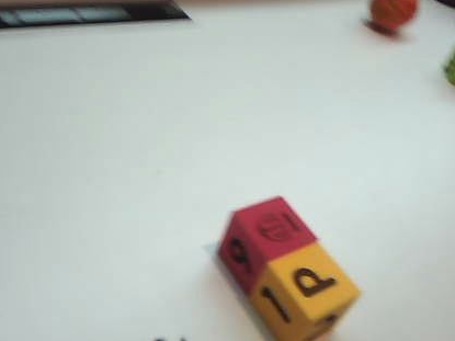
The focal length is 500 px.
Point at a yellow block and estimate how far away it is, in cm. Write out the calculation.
Pixel: (303, 291)
Edges: (263, 320), (340, 267)
Span in pixels = sqrt((340 - 263)^2 + (320 - 267)^2) = 93 px
True span: about 6.9 cm
Depth = focal length * true span / span in pixels = 500 * 6.9 / 93 = 37.1 cm
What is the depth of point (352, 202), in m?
0.51
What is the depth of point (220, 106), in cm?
58.3
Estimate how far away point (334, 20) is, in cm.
88.8
